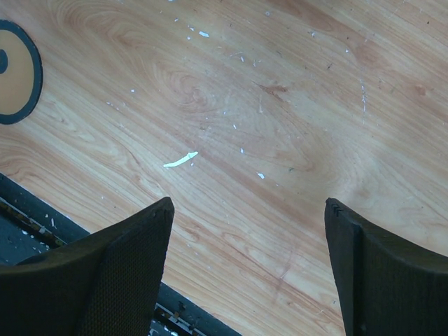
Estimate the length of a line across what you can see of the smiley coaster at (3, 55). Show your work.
Actual size ≈ 9.3 cm
Edges: (5, 20), (5, 124)
Apparent size = 124 - 20 = 104 px
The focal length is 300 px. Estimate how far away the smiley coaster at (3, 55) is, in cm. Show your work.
Depth = focal length · actual size / apparent size = 300 · 9.3 / 104 = 26.8 cm
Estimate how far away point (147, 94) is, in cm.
25.9
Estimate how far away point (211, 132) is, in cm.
25.6
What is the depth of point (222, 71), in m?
0.248
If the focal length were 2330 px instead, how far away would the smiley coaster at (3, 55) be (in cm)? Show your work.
Depth = focal length · actual size / apparent size = 2330 · 9.3 / 104 = 208.4 cm
